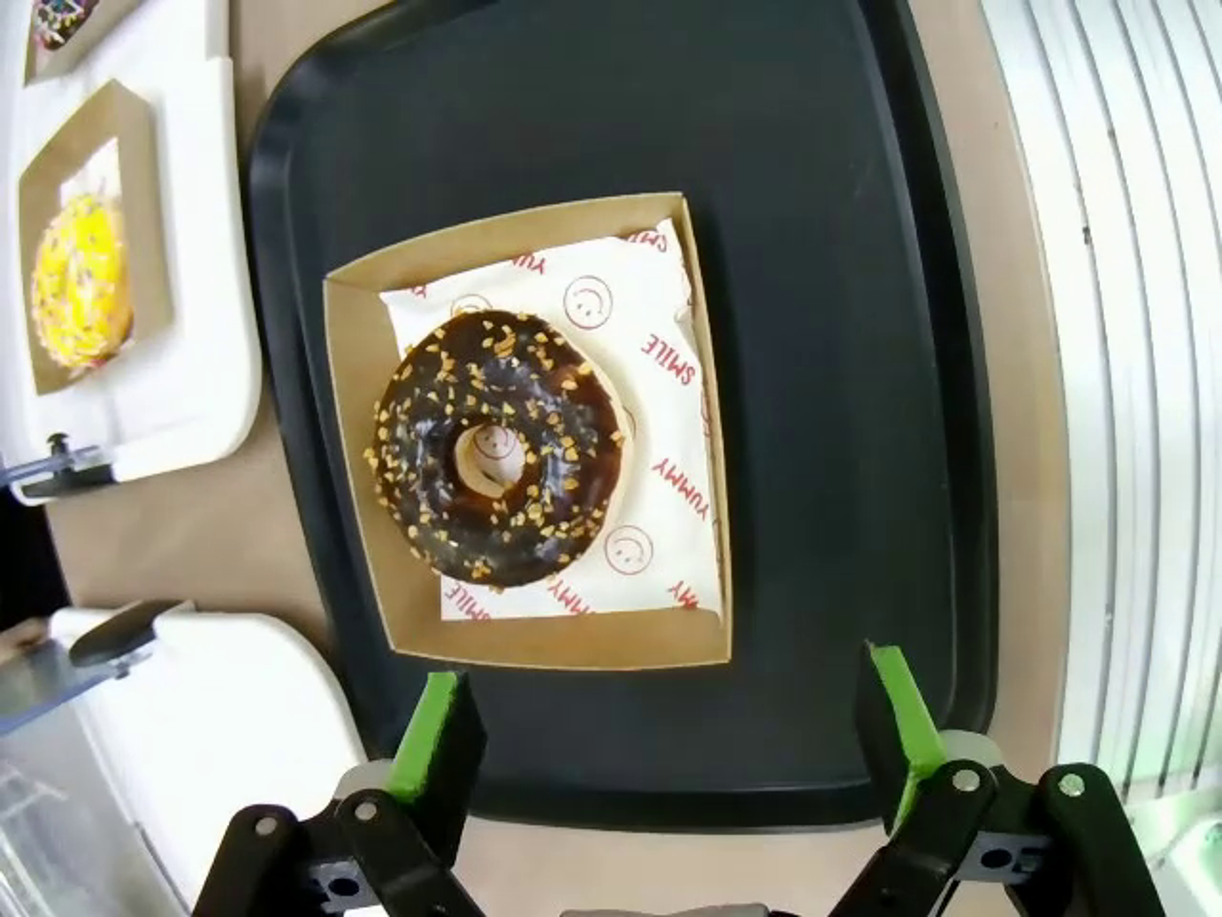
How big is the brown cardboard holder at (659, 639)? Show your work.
Real size ≈ 15.6 cm
Opposite edges: (503, 216), (560, 667)
Apparent size = √((560 - 503)² + (667 - 216)²) = 455 px
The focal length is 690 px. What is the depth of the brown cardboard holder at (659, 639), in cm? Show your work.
Depth = focal length · real size / apparent size = 690 · 15.6 / 455 = 23.7 cm
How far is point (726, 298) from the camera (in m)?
0.226
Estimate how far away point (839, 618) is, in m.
0.237
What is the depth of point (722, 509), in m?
0.227
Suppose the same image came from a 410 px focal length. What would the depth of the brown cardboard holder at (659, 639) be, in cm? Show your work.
Depth = focal length · real size / apparent size = 410 · 15.6 / 455 = 14.1 cm
